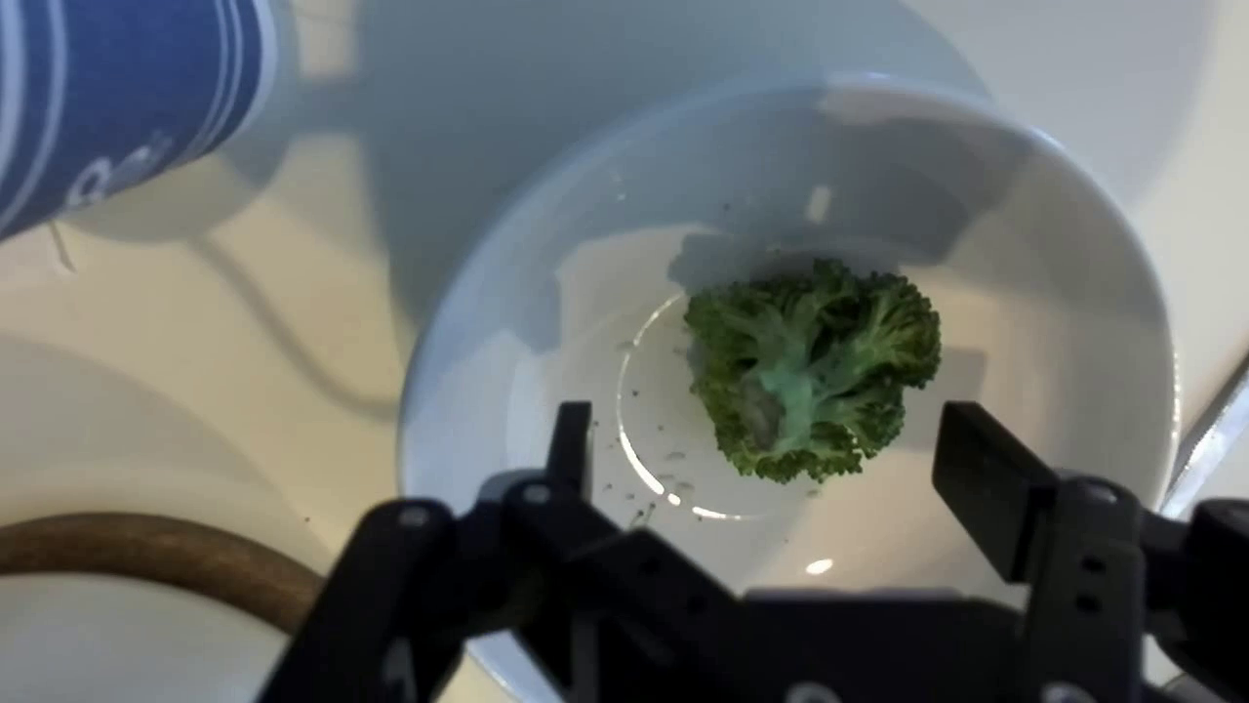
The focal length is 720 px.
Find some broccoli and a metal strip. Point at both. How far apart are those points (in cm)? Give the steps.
Broccoli: at (810, 371), depth ~ 16.8 cm
Metal strip: at (1211, 443), depth ~ 23.0 cm
Offset across the image ~ 14.7 cm
Depth offset = 23.0 - 16.8 = 6.2 cm
Straight-line distance = sqrt(offset across the image**2 + depth offset**2) = sqrt(14.7**2 + 6.2**2) = 16.0 cm
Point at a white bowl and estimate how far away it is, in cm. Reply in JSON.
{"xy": [1094, 321], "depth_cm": 16.9}
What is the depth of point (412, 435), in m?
0.15
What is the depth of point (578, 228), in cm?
16.6
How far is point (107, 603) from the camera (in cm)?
18.4
